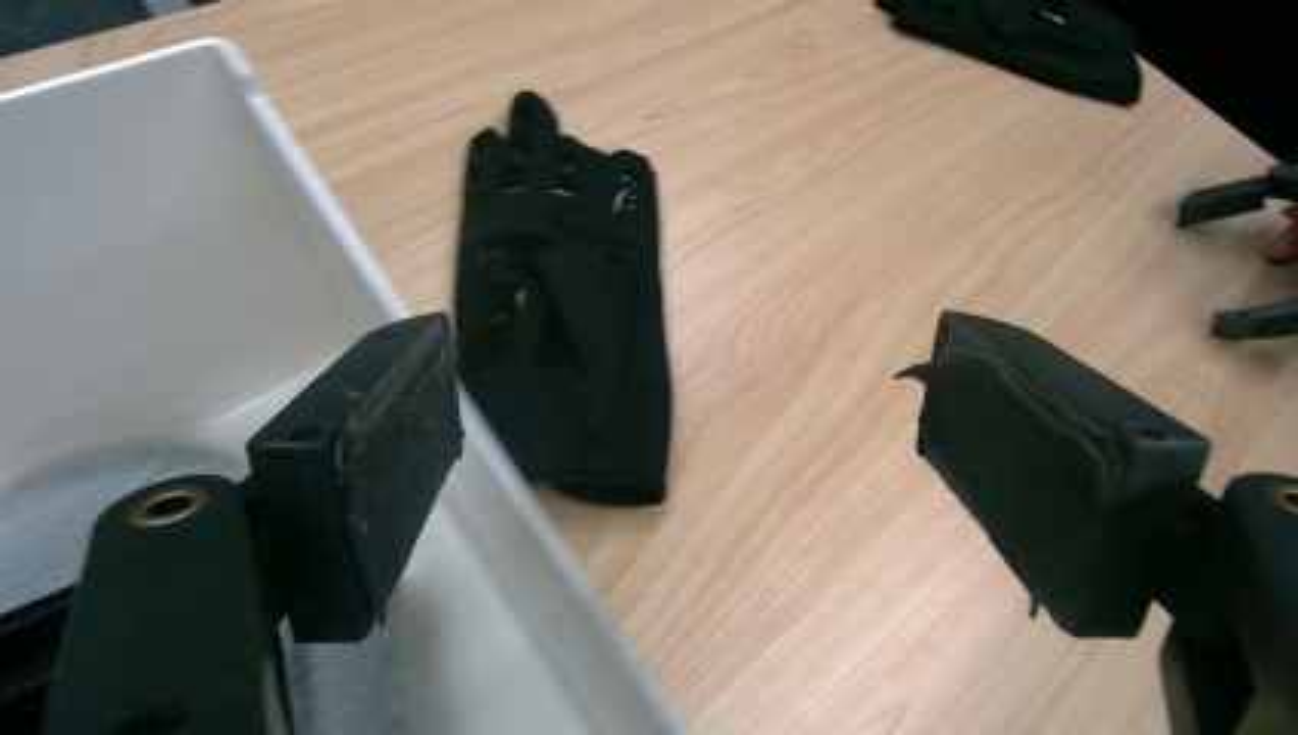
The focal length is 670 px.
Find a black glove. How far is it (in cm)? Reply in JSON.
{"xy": [564, 375], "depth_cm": 27.8}
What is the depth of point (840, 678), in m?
0.257
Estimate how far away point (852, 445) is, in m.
0.303
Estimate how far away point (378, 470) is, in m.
0.077
